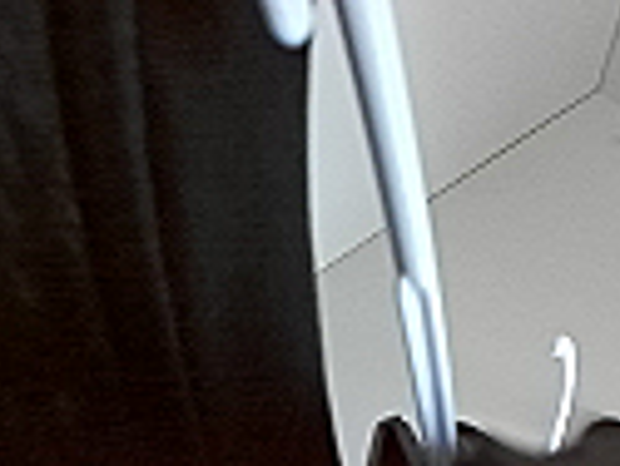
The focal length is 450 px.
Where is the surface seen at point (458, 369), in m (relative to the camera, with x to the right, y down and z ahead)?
(0.106, 0.098, 0.310)

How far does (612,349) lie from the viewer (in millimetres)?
302

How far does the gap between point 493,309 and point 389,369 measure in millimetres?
90

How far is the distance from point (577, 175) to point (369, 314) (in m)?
0.21

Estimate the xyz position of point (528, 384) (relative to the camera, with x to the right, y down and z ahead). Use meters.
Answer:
(0.152, 0.105, 0.299)

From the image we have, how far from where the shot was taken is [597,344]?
0.997 ft

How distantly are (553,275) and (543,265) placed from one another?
1.0cm

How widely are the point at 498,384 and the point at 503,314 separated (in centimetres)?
5.0

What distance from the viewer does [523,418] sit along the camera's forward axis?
0.29 metres

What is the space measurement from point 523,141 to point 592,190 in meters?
0.07

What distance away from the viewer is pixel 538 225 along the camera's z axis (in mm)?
345

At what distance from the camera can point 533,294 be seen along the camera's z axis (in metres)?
0.32

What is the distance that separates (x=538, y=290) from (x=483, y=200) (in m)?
0.08

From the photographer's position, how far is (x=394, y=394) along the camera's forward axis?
32.4cm

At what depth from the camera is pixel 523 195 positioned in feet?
1.17

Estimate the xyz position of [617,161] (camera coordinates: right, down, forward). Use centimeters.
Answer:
(25.8, -6.0, 36.1)

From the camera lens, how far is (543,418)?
289 millimetres

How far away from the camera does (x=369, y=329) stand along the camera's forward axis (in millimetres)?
345
